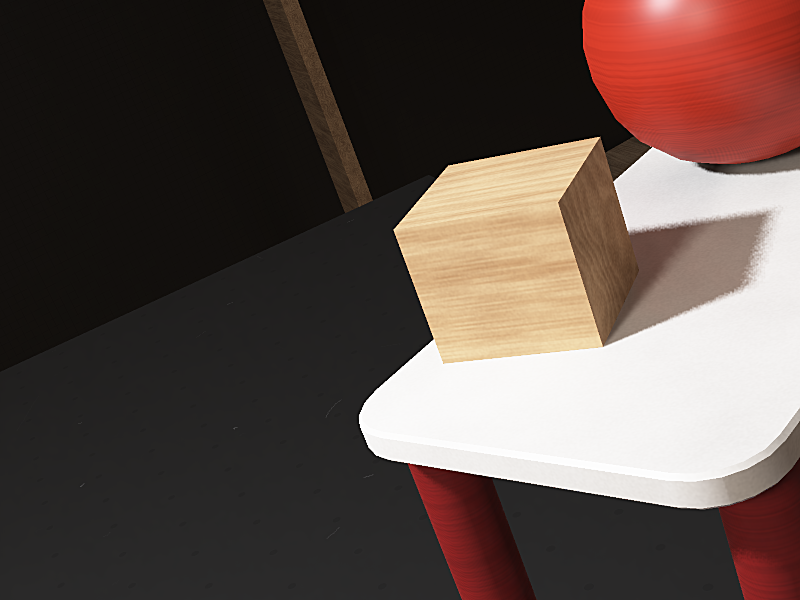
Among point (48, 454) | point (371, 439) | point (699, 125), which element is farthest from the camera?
point (48, 454)

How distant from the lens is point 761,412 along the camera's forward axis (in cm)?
23.3

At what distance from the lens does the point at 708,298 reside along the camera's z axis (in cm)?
28.0

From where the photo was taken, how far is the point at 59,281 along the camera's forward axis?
2924 millimetres

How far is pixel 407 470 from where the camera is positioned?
0.731 m

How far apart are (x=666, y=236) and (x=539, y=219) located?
64 mm

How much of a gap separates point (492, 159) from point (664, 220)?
54 mm

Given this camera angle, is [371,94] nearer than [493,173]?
No

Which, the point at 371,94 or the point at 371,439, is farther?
the point at 371,94

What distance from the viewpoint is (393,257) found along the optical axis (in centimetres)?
104.9

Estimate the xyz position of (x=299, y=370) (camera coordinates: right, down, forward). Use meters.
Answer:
(-0.073, 0.052, 0.909)

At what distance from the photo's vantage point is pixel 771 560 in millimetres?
237

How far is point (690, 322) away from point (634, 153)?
11.089ft

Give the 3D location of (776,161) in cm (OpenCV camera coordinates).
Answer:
(10.2, -3.8, 33.7)

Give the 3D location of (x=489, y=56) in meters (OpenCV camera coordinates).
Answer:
(0.245, -0.665, 3.399)

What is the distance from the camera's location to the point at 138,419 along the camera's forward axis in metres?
0.928

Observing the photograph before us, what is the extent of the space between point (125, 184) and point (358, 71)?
0.678 metres

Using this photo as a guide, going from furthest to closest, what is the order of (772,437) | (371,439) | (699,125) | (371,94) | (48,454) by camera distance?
1. (371,94)
2. (48,454)
3. (699,125)
4. (371,439)
5. (772,437)

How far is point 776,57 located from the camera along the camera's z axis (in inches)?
11.84

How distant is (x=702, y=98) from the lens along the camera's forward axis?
0.310 meters

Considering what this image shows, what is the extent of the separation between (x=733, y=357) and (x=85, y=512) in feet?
2.114

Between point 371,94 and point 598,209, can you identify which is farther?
point 371,94

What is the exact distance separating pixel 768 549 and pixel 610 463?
3.4 centimetres
